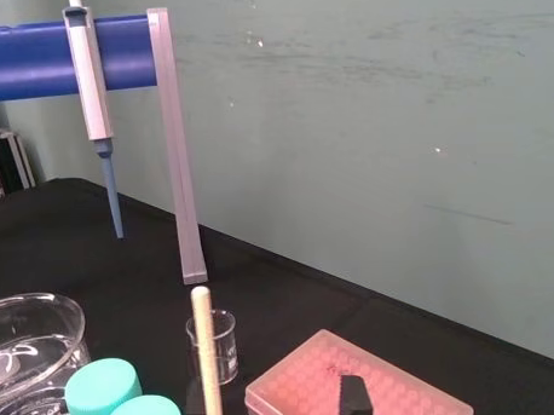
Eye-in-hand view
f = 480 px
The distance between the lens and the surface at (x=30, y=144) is 1.611 meters.
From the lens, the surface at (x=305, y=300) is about 0.480 meters away.
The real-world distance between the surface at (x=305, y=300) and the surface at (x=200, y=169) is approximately 0.622 meters.
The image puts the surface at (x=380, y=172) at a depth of 0.757 meters.
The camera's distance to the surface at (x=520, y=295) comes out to 0.682 meters.
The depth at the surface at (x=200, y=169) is 1.043 meters.
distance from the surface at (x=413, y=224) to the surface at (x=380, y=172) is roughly 0.095 meters
